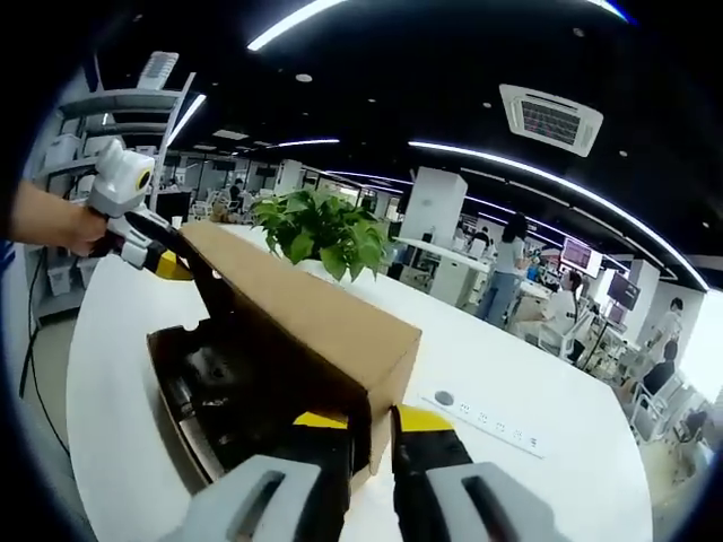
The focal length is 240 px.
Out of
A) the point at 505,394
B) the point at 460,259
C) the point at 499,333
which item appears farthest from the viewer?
the point at 460,259

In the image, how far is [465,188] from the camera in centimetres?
521.6

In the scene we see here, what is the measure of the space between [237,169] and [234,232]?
5694 mm

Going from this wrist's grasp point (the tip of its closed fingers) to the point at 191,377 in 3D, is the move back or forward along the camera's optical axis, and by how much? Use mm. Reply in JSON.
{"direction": "forward", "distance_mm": 98}

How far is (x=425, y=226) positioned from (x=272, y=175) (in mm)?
4414

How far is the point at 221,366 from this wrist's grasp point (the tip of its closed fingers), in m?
0.243

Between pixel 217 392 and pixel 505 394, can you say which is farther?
pixel 505 394

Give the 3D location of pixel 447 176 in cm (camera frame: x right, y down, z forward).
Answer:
(178.1, -273.3, 491.2)

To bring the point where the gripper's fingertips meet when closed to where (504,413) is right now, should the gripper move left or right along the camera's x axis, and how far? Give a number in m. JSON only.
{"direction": "right", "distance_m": 0.259}

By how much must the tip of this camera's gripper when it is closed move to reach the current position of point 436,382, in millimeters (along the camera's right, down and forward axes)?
(121, 127, 324)

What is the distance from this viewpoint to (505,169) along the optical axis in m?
3.760

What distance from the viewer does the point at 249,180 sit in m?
5.420

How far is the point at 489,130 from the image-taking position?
2323 millimetres

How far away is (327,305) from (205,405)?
0.208 meters

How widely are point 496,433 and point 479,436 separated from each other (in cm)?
4.4

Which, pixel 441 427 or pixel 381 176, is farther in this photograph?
pixel 381 176

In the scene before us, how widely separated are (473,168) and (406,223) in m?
2.064

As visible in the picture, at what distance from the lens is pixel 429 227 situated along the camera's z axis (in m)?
5.198

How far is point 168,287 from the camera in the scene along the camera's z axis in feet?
1.546

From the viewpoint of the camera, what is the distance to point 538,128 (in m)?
1.523

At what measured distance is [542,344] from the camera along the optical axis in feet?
6.481

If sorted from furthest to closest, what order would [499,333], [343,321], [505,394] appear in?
[499,333] → [505,394] → [343,321]

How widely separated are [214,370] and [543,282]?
5.912m

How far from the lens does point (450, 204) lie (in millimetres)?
5045

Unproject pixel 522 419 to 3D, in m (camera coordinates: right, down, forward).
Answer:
(0.313, 0.264, 0.372)

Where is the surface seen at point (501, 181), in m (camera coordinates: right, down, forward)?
(2.921, -2.537, 4.391)

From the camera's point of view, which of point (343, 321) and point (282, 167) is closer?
point (343, 321)
